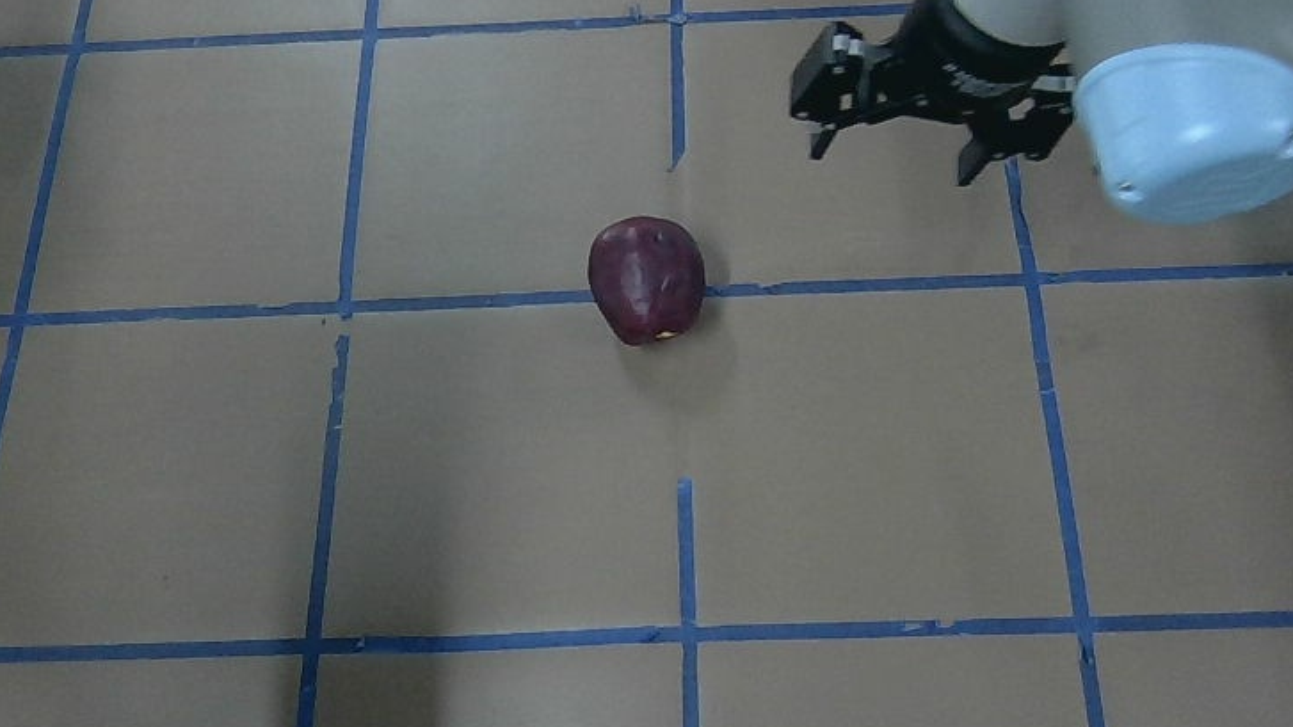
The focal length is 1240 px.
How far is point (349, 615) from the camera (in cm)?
80.4
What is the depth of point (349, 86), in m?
0.977
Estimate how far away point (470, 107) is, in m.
0.957
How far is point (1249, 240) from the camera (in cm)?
87.3
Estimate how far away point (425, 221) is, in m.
0.921
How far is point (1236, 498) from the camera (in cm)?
80.2
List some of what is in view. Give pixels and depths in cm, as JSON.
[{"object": "dark red apple", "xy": [646, 274], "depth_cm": 81.6}]
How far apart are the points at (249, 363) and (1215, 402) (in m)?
0.664
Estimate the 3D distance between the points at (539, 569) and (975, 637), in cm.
27.8
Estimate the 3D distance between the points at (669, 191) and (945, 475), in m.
0.284
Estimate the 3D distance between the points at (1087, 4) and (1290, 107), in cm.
8.0
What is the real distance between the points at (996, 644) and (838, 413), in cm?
17.7
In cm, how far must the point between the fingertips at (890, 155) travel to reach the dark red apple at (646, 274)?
17.8
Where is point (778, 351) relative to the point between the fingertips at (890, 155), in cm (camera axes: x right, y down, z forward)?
-5.5, 12.1, 12.0
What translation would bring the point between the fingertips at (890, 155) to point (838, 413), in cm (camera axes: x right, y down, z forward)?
-1.7, 16.2, 9.5
